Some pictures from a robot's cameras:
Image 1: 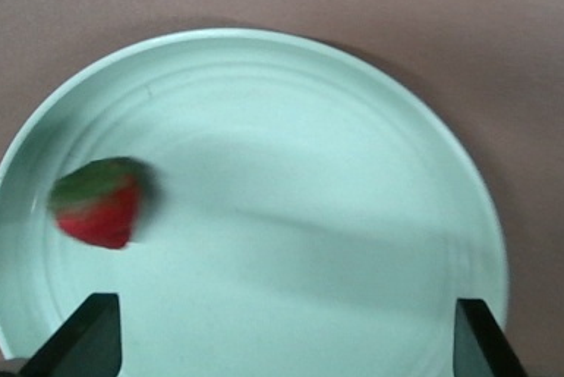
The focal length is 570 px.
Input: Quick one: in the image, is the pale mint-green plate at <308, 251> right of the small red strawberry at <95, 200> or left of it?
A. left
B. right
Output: B
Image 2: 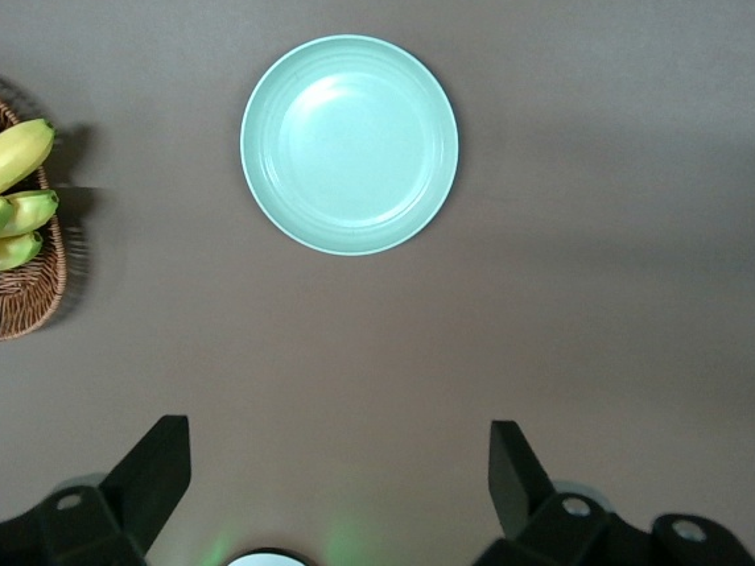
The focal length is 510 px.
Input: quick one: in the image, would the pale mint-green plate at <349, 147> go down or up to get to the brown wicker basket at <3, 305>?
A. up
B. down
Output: B
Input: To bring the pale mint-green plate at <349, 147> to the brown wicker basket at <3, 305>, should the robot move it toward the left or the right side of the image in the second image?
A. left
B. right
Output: A
